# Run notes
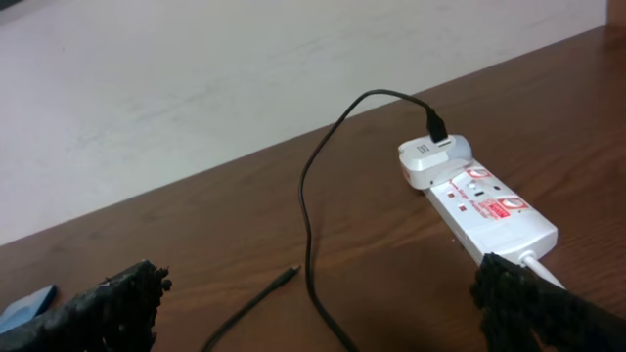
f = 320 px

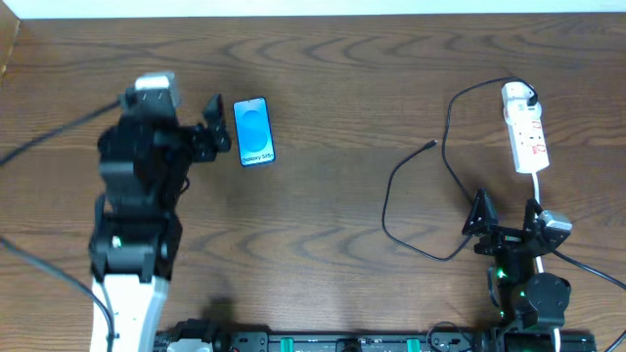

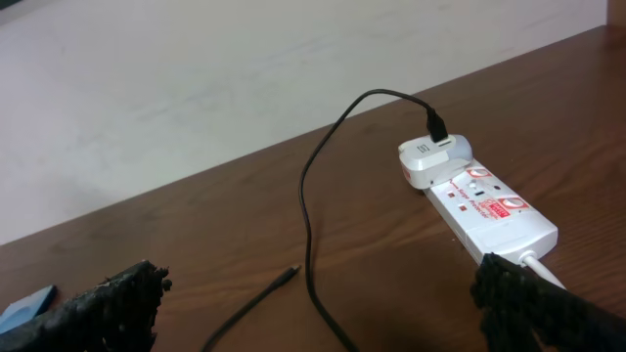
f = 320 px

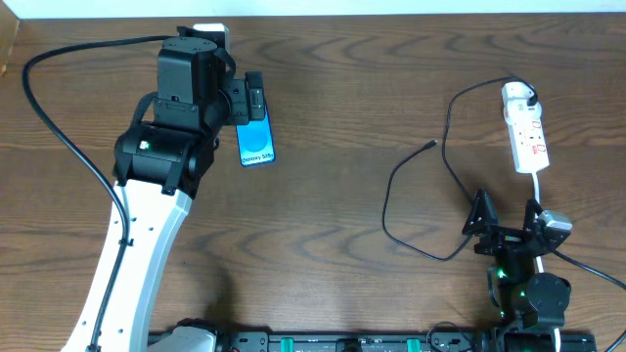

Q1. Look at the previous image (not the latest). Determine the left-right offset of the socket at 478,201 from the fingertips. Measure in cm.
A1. Looks like 15.2 cm to the right.

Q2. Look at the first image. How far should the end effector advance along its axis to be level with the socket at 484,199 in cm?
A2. 18.0 cm in the pointing direction.

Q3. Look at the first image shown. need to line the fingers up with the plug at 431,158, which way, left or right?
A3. Looks like right.

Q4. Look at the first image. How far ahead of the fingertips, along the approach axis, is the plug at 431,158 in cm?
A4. 23.9 cm forward.

